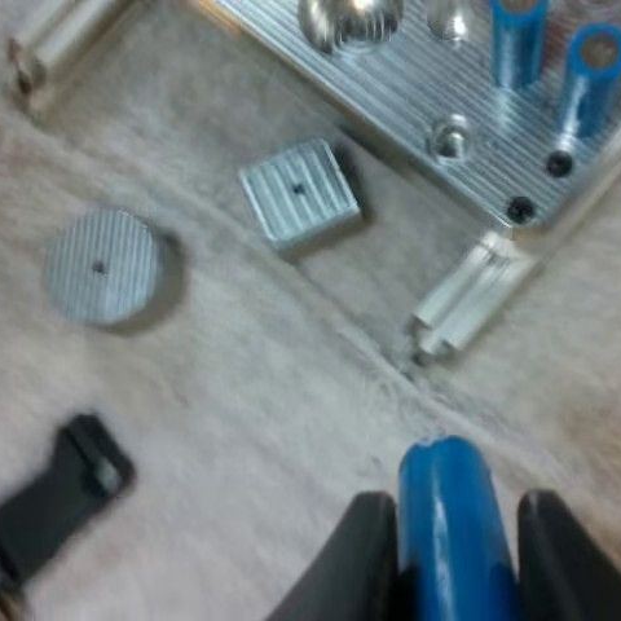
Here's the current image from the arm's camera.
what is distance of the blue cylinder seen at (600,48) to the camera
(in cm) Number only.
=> 24.4
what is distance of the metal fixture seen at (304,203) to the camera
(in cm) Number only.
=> 32.4
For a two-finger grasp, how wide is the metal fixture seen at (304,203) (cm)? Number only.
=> 3.9
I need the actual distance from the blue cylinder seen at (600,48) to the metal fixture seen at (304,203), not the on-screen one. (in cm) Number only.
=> 13.5
